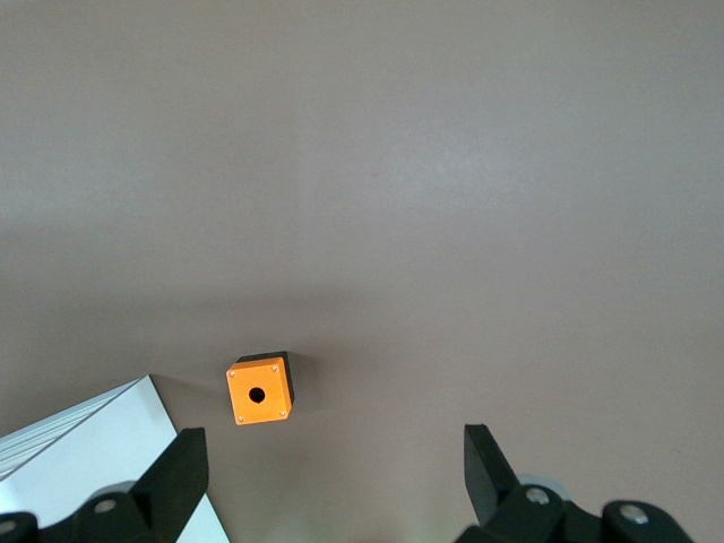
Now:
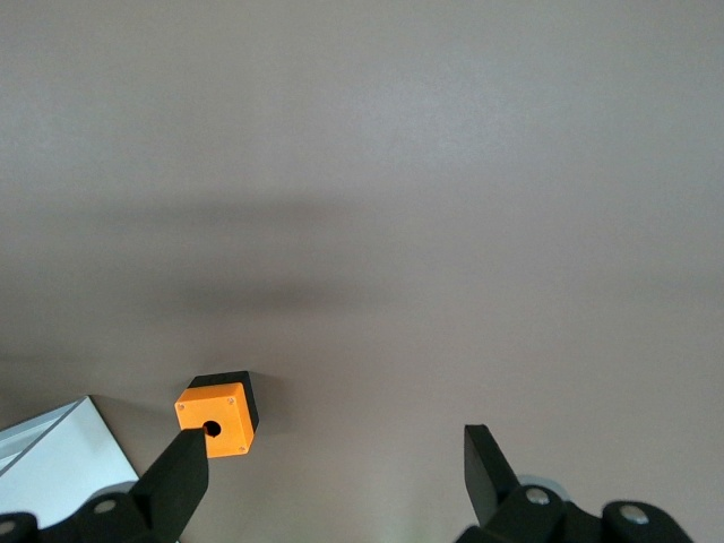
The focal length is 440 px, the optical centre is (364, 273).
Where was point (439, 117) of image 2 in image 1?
[445, 133]
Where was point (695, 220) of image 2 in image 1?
[663, 212]
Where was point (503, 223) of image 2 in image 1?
[502, 217]
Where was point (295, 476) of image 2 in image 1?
[326, 453]
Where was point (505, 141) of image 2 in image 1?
[499, 151]
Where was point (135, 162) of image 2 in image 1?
[202, 173]
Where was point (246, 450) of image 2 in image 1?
[285, 416]
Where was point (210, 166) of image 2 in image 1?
[262, 175]
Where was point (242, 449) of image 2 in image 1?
[282, 415]
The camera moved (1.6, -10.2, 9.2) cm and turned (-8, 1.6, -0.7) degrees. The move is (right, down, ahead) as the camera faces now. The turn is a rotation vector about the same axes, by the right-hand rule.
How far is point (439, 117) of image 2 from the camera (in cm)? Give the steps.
Match in image 1: (445, 133)
Lens distortion: small
Without the rotation = (445, 133) rotated by (8, -1.6, 0.7) degrees = (439, 64)
Parallax in y = 64 - 117 = -53 px
Pixels from centre = 64 - 273 = -209 px
Depth = (focal length * move down - pixels from centre * move ahead) / parallax = (440 * (-10.2) - (-209) * 9.2) / (-53) = (-4488 - (-1922.8)) / (-53) = -2565.2 / (-53) = 48.4 cm
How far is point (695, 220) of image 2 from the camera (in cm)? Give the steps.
Match in image 1: (663, 212)
Lens distortion: small
Without the rotation = (663, 212) rotated by (8, -1.6, 0.7) degrees = (655, 153)
Parallax in y = 153 - 220 = -67 px
Pixels from centre = 153 - 273 = -120 px
Depth = (focal length * move down - pixels from centre * move ahead) / parallax = (440 * (-10.2) - (-120) * 9.2) / (-67) = (-4488 - (-1104)) / (-67) = -3384 / (-67) = 50.5 cm
